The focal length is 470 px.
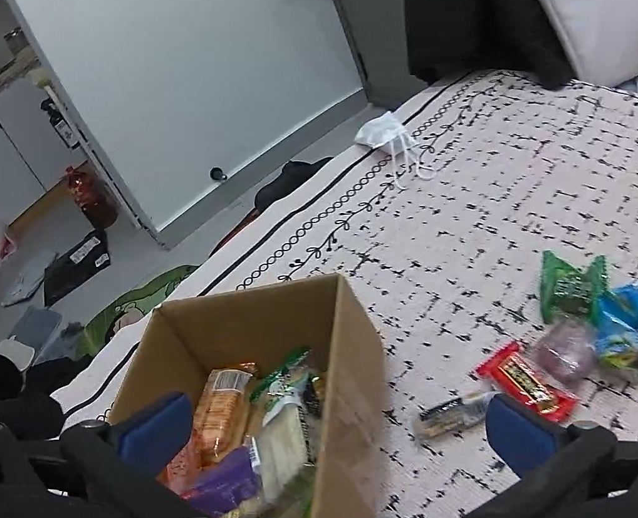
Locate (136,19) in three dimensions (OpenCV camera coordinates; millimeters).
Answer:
(-535, -701, 1164)

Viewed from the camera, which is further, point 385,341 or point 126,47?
point 126,47

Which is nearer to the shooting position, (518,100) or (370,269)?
(370,269)

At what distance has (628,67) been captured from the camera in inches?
18.39

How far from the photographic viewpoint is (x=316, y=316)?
32.6cm

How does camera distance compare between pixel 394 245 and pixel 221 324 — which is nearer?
pixel 221 324

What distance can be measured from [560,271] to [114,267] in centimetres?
152.7

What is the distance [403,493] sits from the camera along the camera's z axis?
0.268 metres

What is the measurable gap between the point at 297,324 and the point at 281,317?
0.042ft

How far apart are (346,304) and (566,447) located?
8.34 inches

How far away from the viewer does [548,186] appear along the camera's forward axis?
0.409m

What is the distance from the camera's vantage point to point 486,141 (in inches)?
19.41

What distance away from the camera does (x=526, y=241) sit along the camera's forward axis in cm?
37.4

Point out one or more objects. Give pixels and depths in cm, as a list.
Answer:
- purple packet (225,482): 25.8 cm
- open cardboard box (356,347): 28.0 cm
- orange cracker pack (219,410): 33.4 cm
- green packet (570,288): 29.1 cm
- white face mask (388,134): 50.8 cm
- red bar (526,382): 27.4 cm

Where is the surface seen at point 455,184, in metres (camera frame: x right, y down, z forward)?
(0.138, -0.077, 0.461)

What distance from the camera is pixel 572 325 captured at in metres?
0.278

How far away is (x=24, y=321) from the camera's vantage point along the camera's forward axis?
1.532 m

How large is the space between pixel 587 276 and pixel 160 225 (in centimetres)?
137.8
